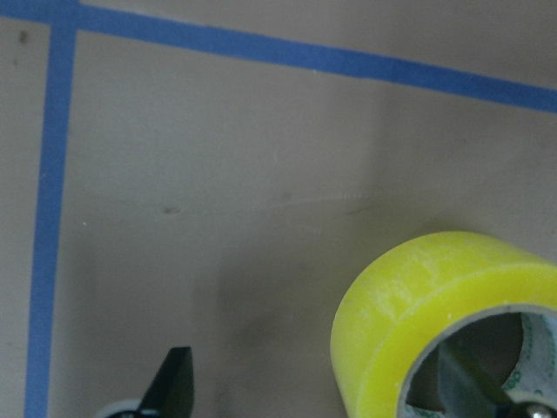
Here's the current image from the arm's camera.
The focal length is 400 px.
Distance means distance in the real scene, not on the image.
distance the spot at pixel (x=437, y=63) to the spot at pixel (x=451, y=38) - 0.012 meters.
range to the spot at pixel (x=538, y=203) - 0.194 meters.
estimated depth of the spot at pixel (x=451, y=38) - 0.176 meters.
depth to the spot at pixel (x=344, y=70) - 0.175 meters.
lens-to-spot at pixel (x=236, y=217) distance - 0.185 meters.
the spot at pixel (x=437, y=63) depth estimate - 0.178 meters.
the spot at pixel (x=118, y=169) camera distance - 0.179 meters.
